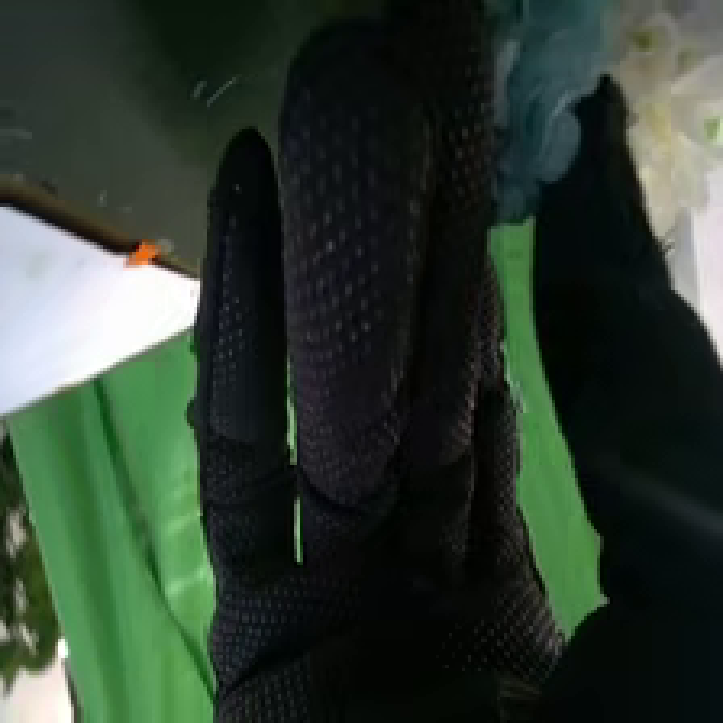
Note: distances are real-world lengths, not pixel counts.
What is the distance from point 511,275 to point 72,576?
58.86 inches

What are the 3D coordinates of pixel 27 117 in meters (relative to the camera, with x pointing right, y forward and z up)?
(-0.060, 0.065, 0.024)

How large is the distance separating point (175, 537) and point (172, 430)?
0.659ft

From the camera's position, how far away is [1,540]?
7.560ft

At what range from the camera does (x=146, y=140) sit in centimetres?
8.3

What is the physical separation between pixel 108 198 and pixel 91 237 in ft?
0.064

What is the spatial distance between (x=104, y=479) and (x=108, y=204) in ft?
4.454

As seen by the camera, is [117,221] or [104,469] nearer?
[117,221]

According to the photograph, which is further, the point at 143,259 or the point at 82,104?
the point at 143,259

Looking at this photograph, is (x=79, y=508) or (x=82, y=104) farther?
(x=79, y=508)

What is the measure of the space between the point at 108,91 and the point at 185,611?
1.367 meters

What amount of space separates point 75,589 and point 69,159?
1.478 metres

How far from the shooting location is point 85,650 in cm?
118.4

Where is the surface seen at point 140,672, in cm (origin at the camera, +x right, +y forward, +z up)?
(-74.4, 119.5, -58.4)

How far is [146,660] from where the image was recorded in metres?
1.193

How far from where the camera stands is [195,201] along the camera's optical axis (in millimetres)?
116

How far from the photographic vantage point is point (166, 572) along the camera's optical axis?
119.9 centimetres

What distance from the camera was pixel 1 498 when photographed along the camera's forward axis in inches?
89.99

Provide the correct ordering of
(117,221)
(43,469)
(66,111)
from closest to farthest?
1. (66,111)
2. (117,221)
3. (43,469)

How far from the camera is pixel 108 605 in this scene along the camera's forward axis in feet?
3.936

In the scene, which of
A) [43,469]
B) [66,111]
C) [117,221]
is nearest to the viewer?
[66,111]

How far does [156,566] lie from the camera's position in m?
1.197

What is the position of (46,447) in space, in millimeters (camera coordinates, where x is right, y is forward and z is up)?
(-980, 1112, -152)
